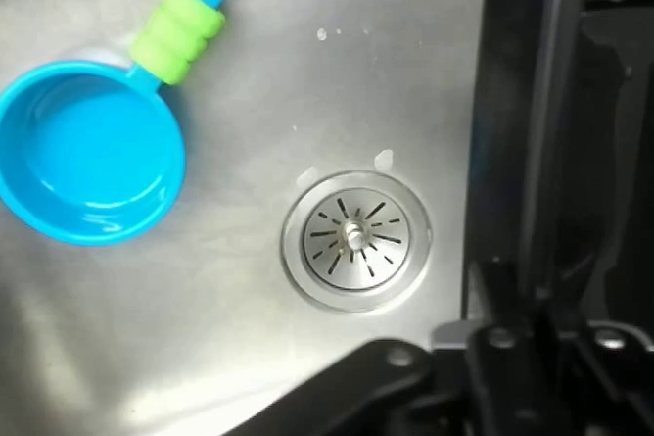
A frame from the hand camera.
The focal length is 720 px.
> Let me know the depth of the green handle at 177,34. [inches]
approximately 16.5 inches
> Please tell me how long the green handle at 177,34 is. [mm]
approximately 51 millimeters
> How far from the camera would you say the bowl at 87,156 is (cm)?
approximately 48.1 centimeters
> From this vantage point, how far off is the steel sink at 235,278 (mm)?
approximately 545 millimeters
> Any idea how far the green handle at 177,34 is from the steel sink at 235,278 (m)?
approximately 0.198 meters
